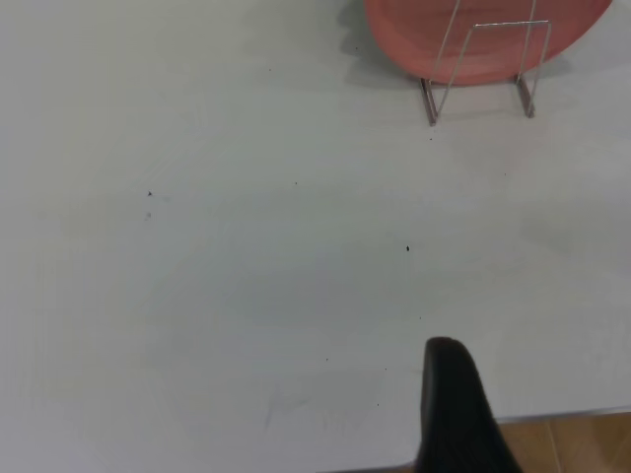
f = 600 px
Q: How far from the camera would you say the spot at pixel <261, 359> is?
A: Around 43.9 centimeters.
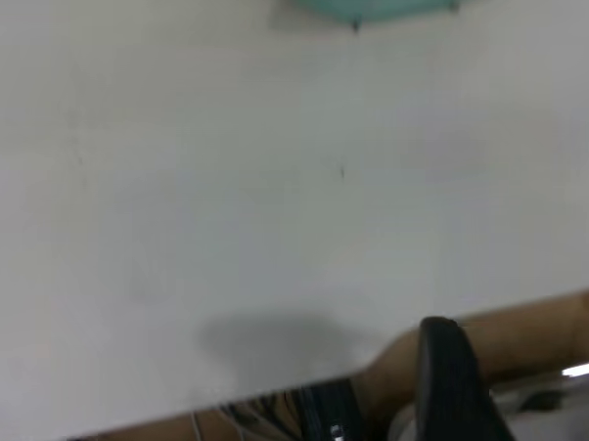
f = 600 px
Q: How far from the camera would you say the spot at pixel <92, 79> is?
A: Around 49.9 centimeters.
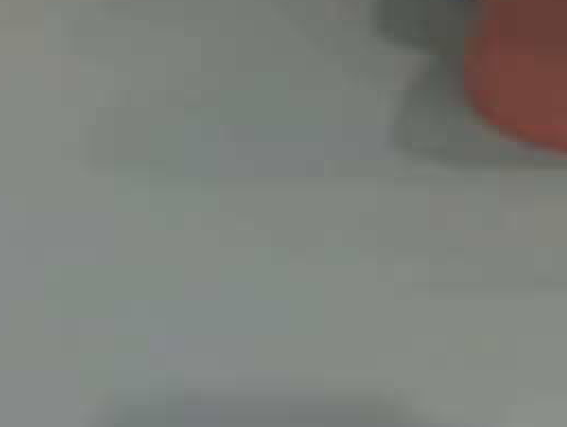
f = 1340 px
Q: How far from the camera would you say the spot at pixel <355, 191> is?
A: Around 44.5 centimeters.
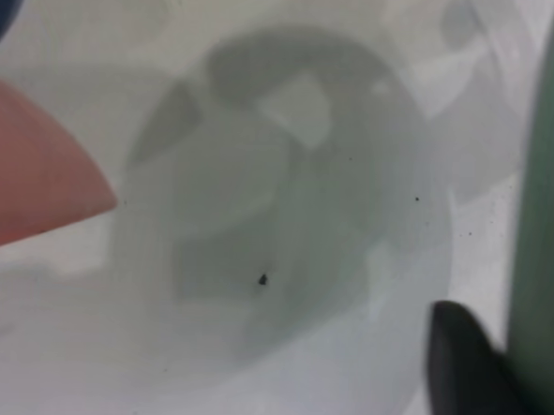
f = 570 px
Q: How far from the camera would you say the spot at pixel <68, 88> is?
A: Around 21.4 centimeters.
